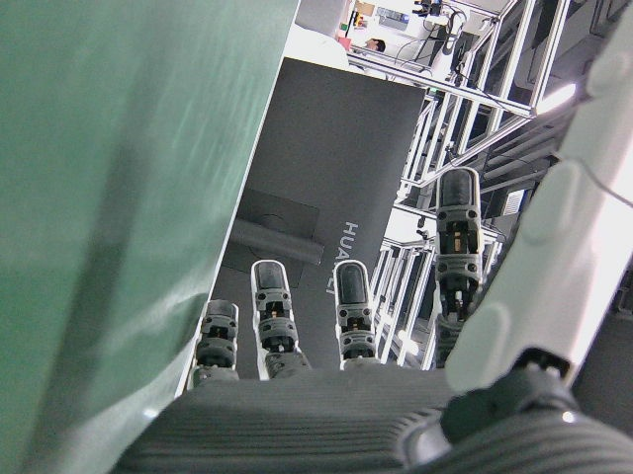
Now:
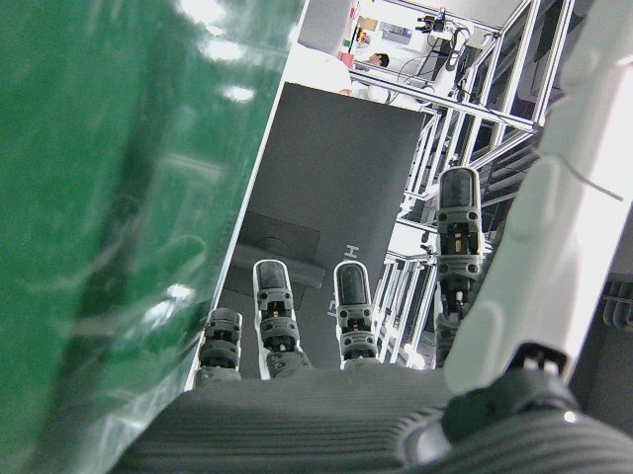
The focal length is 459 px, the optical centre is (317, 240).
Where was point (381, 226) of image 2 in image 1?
[380, 204]
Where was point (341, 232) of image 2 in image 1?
[340, 211]
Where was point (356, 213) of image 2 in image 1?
[355, 191]
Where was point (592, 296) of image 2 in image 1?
moved
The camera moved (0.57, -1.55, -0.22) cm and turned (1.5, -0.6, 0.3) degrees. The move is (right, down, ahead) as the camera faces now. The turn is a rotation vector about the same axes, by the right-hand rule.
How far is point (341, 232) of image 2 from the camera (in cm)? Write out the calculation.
Match in image 1: (340, 211)
Lens distortion: small
Without the rotation = (340, 211) rotated by (-1.5, 0.6, -0.3) degrees = (345, 223)
Shift in y = 223 − 232 = -9 px, too small to triangulate
Depth ≈ 67.5 cm
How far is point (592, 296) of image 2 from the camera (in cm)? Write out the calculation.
Match in image 1: it moved, so can't triangulate
Depth ≈ 7.3 cm
